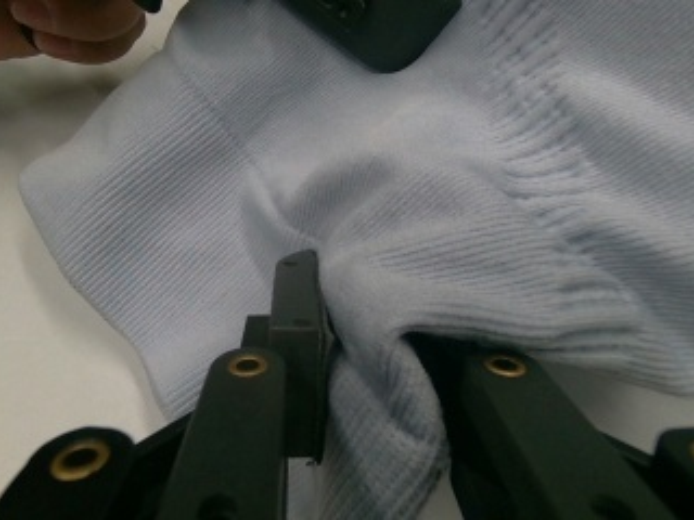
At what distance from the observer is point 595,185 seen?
0.087 m

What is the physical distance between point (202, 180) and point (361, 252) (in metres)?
0.063

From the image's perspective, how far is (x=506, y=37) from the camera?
10.0 cm

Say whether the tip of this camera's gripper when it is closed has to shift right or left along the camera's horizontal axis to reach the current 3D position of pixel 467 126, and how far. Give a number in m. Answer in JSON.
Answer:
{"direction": "right", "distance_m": 0.025}

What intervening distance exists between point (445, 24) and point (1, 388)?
154 mm

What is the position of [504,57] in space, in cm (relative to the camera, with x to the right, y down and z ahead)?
(3.2, -4.1, 9.9)

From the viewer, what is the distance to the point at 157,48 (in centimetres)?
21.9

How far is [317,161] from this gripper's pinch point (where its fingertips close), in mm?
33

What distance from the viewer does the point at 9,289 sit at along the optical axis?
143 mm

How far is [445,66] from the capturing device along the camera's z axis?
0.108 m

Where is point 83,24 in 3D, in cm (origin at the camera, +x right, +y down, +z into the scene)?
(-8.5, -7.6, 14.5)

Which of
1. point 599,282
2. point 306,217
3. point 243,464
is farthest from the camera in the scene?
point 306,217

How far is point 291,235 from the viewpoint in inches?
4.49

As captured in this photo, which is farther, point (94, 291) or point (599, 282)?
point (94, 291)

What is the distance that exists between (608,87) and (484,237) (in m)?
0.038

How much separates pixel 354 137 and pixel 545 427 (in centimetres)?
7.8

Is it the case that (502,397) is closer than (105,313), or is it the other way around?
(502,397)

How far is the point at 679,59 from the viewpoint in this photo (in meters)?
0.087

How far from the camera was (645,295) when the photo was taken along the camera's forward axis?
84mm

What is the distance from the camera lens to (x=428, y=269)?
83 millimetres

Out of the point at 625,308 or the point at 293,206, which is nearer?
the point at 625,308

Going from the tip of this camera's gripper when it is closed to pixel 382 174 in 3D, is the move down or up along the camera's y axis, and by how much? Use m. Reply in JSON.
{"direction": "up", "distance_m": 0.024}

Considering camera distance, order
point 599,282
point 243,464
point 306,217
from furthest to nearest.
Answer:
point 306,217, point 599,282, point 243,464

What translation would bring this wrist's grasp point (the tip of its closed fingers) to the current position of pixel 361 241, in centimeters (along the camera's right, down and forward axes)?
(0.3, -1.0, -2.0)

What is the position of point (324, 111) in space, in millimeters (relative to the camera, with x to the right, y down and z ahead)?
(-6, -40, 126)

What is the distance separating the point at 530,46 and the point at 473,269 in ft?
0.163
